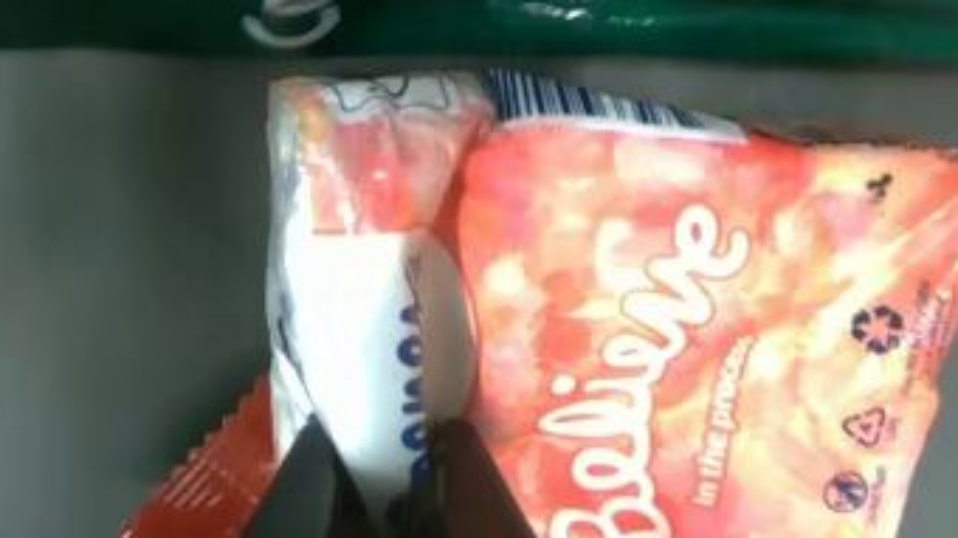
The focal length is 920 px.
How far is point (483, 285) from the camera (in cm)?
8.8
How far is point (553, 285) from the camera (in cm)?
8.7
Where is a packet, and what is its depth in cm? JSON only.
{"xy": [686, 328], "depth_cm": 8.8}
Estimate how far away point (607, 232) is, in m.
0.086
